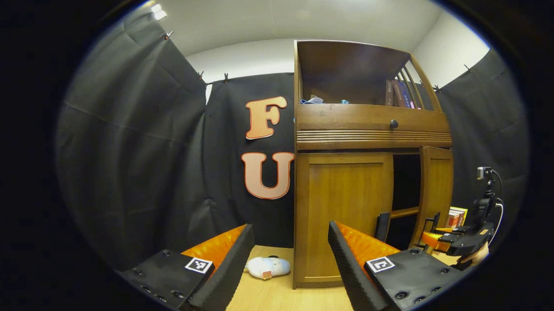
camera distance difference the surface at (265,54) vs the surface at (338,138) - 1495 millimetres
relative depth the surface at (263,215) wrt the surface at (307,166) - 510 millimetres
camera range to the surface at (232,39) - 1922 millimetres
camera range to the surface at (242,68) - 1849 millimetres
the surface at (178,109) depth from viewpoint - 778 millimetres
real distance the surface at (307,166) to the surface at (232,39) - 2855 millimetres
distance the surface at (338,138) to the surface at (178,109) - 884 millimetres
